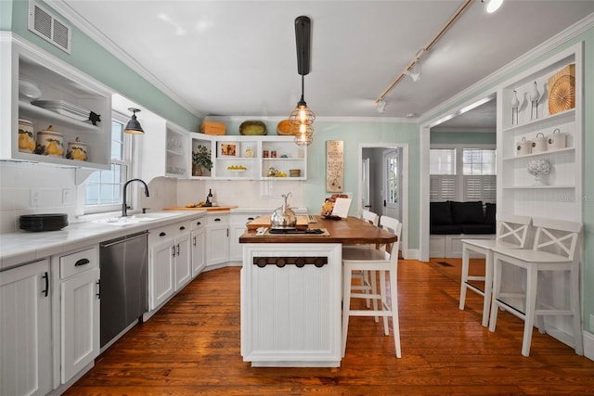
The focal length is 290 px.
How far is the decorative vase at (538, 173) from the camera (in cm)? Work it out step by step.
Edges: (539, 158), (539, 185)
Actual span ≈ 24.8 cm
Span in pixels = 185 − 158 = 27 px
Distance = focal length × actual span ÷ span in pixels = 290 × 24.8 ÷ 27 = 266.4 cm
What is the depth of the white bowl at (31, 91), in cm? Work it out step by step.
Edges: (18, 84), (41, 95)
Actual span ≈ 16.3 cm
Span in pixels = √((41 − 18)² + (95 − 84)²) = 25 px
Distance = focal length × actual span ÷ span in pixels = 290 × 16.3 ÷ 25 = 189.1 cm
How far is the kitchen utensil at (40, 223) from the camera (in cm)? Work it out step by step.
Edges: (18, 223), (68, 222)
Actual span ≈ 34.1 cm
Span in pixels = √((68 − 18)² + (223 − 222)²) = 50 px
Distance = focal length × actual span ÷ span in pixels = 290 × 34.1 ÷ 50 = 197.8 cm
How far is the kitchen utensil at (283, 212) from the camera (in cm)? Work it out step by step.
Edges: (283, 194), (283, 230)
Actual span ≈ 27.6 cm
Span in pixels = 230 − 194 = 36 px
Distance = focal length × actual span ÷ span in pixels = 290 × 27.6 ÷ 36 = 222.3 cm
